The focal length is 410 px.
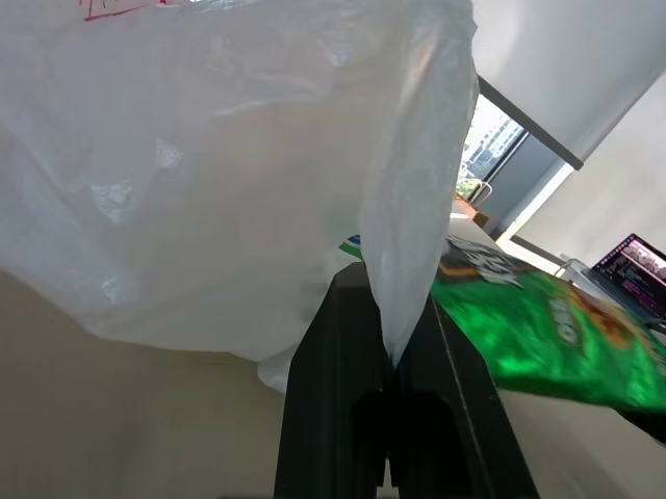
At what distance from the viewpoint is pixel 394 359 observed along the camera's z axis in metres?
0.06

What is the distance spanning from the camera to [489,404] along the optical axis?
59mm

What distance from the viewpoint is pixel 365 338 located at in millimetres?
63

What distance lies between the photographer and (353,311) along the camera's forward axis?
6.8 cm

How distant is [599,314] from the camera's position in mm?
192

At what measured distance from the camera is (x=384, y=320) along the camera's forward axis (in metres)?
0.07

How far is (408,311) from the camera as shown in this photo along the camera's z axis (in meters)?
0.07
